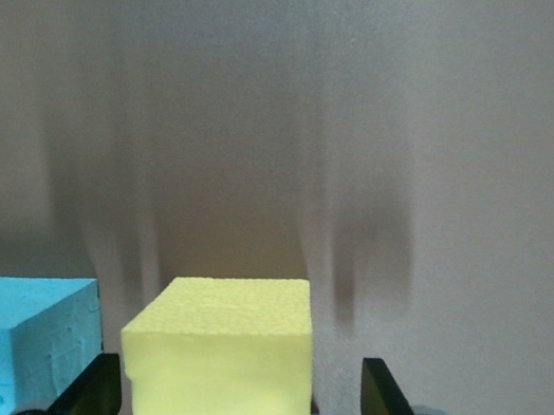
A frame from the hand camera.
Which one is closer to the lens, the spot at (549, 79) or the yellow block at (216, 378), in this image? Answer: the yellow block at (216, 378)
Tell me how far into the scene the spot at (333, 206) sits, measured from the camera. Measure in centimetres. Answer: about 18 cm
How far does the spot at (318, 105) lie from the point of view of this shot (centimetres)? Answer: about 17 cm
